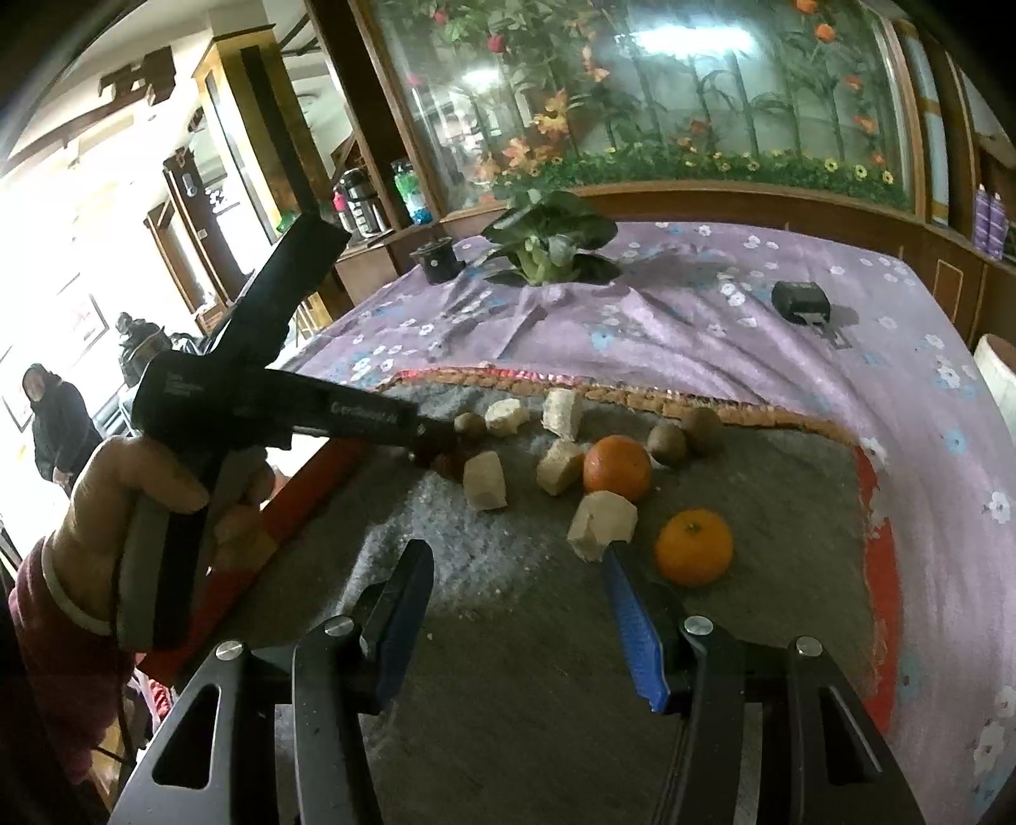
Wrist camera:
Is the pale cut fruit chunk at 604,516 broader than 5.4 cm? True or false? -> False
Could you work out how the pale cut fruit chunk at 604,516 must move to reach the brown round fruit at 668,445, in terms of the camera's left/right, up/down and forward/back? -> 3.9 cm to the right, 3.1 cm up, 2.5 cm forward
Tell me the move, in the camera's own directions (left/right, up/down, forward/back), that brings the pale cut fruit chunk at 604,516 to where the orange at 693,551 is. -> 3.1 cm to the right, 1.1 cm down, 2.4 cm back
